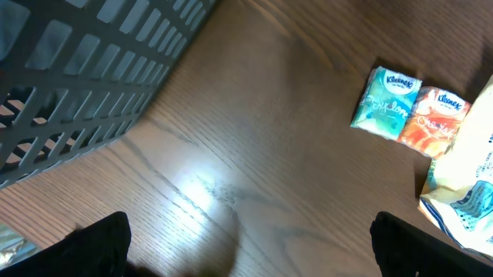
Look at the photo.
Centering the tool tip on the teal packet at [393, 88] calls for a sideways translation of sixteen centimetres to the right.
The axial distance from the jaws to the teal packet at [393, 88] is twenty-one centimetres.
